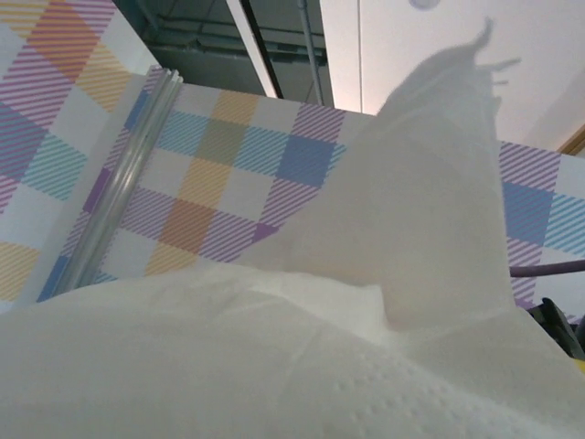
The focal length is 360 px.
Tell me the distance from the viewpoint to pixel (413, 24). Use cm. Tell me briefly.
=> 155.6 cm from the camera.
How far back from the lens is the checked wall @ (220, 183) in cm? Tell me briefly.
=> The checked wall @ (220, 183) sits about 65.9 cm away.
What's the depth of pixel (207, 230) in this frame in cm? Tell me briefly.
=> I'd say 63.9 cm.
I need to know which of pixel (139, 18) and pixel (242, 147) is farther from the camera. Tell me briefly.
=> Pixel (139, 18), it's more distant.
